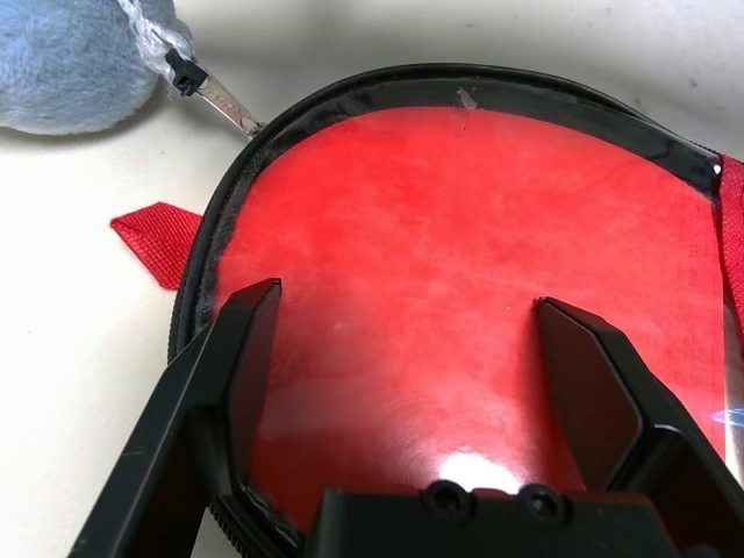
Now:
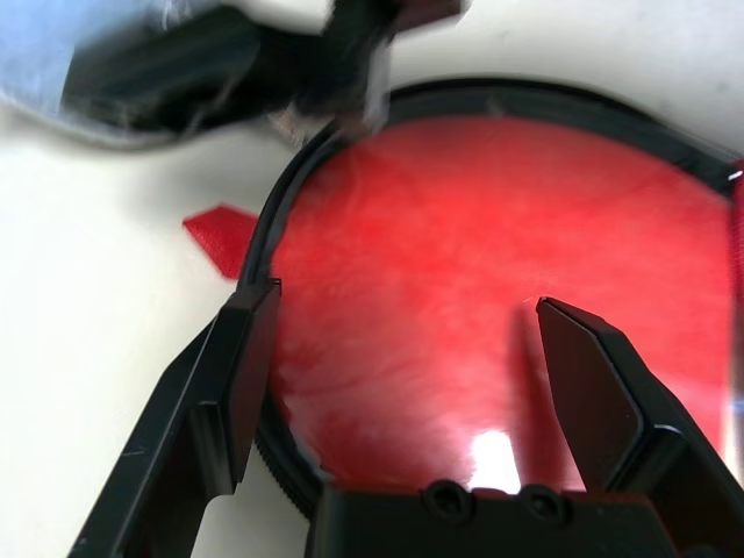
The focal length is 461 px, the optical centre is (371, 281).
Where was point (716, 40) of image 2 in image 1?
[683, 37]
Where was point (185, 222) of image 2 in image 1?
[115, 223]
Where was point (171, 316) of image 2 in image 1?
[98, 332]
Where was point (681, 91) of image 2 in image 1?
[653, 87]
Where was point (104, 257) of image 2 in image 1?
[16, 263]
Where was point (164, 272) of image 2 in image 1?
[90, 280]
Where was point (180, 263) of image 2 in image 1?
[110, 269]
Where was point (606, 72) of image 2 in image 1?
[577, 66]
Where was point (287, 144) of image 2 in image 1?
[237, 136]
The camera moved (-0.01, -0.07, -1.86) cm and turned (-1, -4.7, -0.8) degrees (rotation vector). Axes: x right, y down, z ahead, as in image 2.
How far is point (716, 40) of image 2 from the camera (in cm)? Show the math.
Same point in image 1: (683, 37)
Lens distortion: small
Without the rotation = (683, 37) rotated by (1, 4.7, 0.8) degrees = (749, 16)
Disparity in x = 749 - 716 = 33 px
Pixels from centre = 749 - 371 = 378 px
Depth = (focal length * move right - pixels from centre * move ahead) / disparity = (461 * (-0.01) - 378 * (-1.86)) / 33 = (-4.61 - (-703.08)) / 33 = 698.47 / 33 = 21.2 cm
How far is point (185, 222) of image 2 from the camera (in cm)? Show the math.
Same point in image 1: (115, 223)
Lens distortion: small
Without the rotation = (115, 223) rotated by (1, 4.7, 0.8) degrees = (163, 214)
Disparity in x = 163 - 185 = -22 px
Pixels from centre = 163 - 371 = -208 px
Depth = (focal length * move right - pixels from centre * move ahead) / disparity = (461 * (-0.01) - (-208) * (-1.86)) / (-22) = (-4.61 - 386.88) / (-22) = -391.49 / (-22) = 17.8 cm
